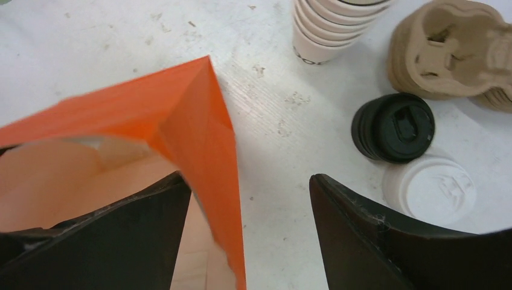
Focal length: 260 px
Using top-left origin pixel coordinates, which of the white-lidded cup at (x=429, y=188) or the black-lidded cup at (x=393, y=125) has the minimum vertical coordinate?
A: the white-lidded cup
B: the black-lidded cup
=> B
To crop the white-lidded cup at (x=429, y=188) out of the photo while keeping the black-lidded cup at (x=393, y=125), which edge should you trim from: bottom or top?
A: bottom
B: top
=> A
